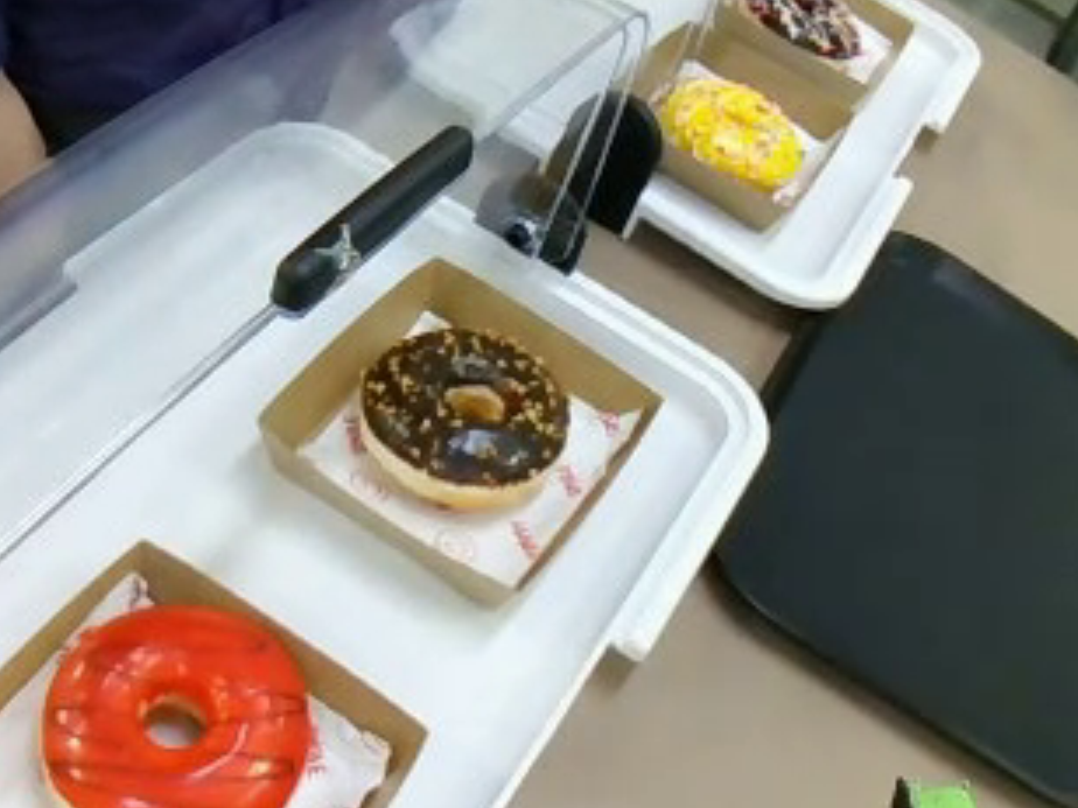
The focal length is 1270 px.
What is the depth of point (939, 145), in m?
0.877
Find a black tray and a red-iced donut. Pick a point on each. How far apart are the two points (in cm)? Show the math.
Black tray: at (957, 526), depth ≈ 63.1 cm
Red-iced donut: at (204, 666), depth ≈ 43.3 cm
Difference in the image plane ≈ 34.9 cm
Depth difference = 63.1 - 43.3 = 19.8 cm
Total distance = √(difference in the image plane² + depth difference²) = √(34.9² + 19.8²) = 40.1 cm
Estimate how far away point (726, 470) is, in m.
0.579
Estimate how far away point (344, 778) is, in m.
0.448
